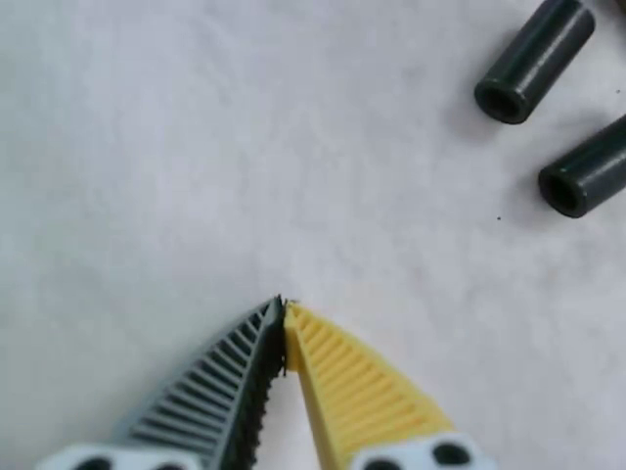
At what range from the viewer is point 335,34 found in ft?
0.48

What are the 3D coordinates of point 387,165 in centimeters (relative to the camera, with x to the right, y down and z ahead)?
(2.4, -2.4, 14.5)

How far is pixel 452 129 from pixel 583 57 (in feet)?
0.17

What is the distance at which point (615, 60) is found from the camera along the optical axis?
0.481 ft

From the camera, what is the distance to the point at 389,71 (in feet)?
0.48

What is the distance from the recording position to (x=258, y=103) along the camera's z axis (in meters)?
0.14

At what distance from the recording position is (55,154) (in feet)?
0.47

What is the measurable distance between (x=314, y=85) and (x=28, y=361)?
5.08 inches

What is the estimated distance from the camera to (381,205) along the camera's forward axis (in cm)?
15.0

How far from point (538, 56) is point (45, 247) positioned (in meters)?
0.16

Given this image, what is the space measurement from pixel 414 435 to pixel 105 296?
0.348 ft

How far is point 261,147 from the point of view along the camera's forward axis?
14.5 cm

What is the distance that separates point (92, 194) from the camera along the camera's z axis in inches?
5.77

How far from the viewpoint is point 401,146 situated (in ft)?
0.47

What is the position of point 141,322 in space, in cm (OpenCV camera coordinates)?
(-5.7, 2.8, 14.5)

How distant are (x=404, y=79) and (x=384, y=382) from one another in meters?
0.10

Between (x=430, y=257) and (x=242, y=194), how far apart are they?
66 mm

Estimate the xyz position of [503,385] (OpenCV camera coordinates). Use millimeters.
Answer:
(61, 48, 144)
